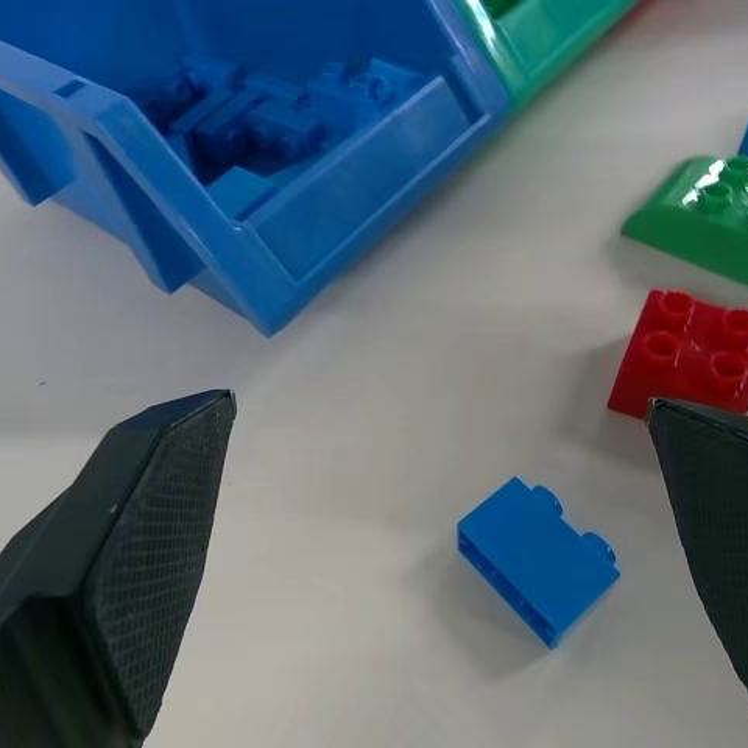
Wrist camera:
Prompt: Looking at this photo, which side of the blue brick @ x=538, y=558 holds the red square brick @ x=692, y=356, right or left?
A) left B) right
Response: B)

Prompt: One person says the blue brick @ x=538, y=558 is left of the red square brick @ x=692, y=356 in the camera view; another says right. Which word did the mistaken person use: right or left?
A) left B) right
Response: B)

